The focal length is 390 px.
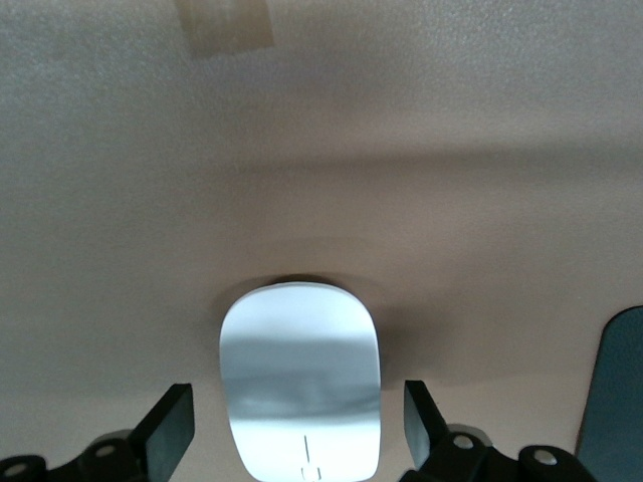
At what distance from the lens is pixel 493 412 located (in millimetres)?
175

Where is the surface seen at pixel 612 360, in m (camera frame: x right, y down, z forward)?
(0.119, 0.048, 0.160)

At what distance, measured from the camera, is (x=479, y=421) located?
0.177 m

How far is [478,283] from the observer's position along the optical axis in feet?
0.469

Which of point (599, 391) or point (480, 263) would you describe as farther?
point (599, 391)

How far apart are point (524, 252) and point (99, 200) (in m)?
0.147

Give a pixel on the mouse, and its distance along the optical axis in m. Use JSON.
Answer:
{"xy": [300, 371], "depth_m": 0.147}

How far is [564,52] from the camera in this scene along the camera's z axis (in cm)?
10.8

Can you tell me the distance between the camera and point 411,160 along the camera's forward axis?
12.2 cm

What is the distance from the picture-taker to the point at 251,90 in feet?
0.369

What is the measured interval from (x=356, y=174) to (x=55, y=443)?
192mm

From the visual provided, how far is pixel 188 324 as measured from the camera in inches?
6.00

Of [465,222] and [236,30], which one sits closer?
[236,30]

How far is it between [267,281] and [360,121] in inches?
2.57

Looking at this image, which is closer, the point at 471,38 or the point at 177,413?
the point at 471,38

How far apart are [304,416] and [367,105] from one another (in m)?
0.118

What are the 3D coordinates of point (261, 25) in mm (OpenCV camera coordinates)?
(-17, -60, 105)

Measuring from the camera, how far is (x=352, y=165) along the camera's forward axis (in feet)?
0.403
